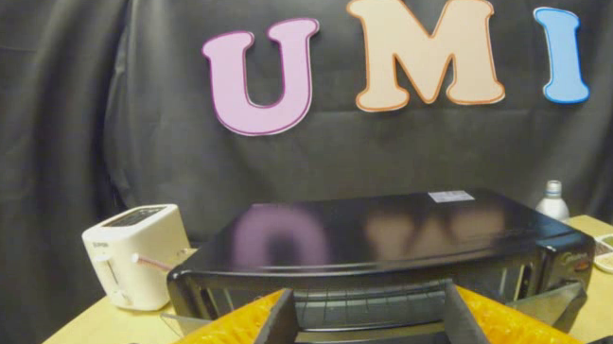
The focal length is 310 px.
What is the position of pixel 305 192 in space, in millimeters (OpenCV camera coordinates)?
(-4, 53, 711)

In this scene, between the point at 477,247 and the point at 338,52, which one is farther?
the point at 338,52

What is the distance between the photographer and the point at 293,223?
294 millimetres

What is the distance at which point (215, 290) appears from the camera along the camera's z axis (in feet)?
0.652

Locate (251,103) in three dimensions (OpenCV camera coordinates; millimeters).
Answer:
(-133, -179, 696)

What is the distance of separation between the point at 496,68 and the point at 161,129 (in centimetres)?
85.5

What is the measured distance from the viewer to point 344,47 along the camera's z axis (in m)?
0.632

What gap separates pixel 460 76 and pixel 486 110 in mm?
109

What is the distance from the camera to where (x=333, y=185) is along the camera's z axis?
696 mm

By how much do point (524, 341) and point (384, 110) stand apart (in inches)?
24.58

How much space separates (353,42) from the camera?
626 mm

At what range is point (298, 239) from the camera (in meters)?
0.247

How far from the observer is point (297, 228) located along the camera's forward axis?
27.6 centimetres

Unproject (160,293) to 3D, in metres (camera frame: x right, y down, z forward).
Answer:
(-0.249, 0.218, 0.428)

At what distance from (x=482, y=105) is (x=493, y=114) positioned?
0.119 ft

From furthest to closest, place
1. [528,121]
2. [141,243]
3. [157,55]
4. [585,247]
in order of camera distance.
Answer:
[157,55] > [528,121] > [141,243] > [585,247]

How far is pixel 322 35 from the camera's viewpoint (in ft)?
2.085

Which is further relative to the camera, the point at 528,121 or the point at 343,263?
the point at 528,121

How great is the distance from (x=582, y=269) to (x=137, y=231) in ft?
1.781

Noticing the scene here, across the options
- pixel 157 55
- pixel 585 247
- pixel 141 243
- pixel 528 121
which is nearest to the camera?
pixel 585 247

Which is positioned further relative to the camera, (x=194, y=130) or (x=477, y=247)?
(x=194, y=130)

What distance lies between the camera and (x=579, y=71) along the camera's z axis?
0.527 metres

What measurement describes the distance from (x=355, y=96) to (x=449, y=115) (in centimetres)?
21.6
